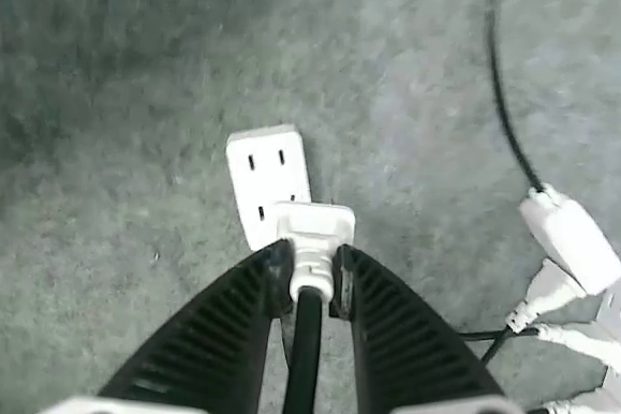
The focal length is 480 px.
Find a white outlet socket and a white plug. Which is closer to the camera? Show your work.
White outlet socket: at (266, 157), depth ≈ 19.1 cm
White plug: at (316, 228), depth ≈ 13.8 cm
Compare the depths: 13.8 < 19.1
Answer: white plug
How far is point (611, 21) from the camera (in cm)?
22.8
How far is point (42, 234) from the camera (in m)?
0.202
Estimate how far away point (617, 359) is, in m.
0.247
